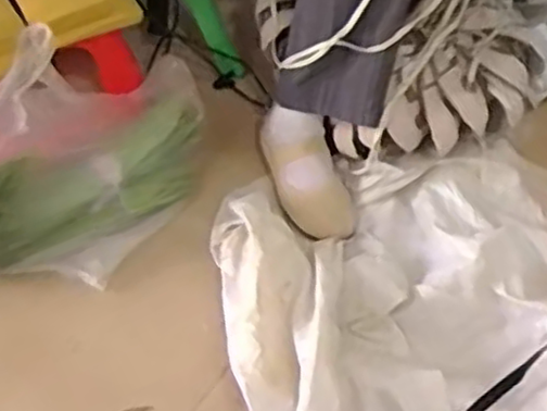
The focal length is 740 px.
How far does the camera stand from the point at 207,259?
104.6 cm

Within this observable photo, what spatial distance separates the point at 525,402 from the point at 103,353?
52.8cm

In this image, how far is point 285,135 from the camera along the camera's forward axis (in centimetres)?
110.1

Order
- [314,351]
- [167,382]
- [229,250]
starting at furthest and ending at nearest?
1. [229,250]
2. [167,382]
3. [314,351]

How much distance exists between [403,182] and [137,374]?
0.460 m

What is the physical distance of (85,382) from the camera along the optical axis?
94.4 centimetres

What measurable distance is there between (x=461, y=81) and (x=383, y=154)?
6.08 inches

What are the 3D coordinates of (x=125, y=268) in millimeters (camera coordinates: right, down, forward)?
(-208, 88, 1040)

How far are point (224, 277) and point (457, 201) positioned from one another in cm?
35.2

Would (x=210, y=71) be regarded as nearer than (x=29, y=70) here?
No

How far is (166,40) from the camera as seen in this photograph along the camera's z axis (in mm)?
1244

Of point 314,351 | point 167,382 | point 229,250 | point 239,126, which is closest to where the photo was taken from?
point 314,351

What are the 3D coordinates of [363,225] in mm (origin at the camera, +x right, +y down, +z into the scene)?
(129, 29, 1077)

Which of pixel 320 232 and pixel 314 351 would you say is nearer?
pixel 314 351

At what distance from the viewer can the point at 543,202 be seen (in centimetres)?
109.5

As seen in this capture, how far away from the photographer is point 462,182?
107.3cm

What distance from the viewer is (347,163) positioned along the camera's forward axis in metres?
1.124

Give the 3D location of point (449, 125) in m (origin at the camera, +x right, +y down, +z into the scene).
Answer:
(0.255, -0.115, 1.078)

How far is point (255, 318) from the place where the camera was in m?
0.858

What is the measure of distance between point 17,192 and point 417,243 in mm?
551

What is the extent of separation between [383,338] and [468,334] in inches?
4.23

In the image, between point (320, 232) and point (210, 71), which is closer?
point (320, 232)

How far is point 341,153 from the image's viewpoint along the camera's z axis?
44.19 inches
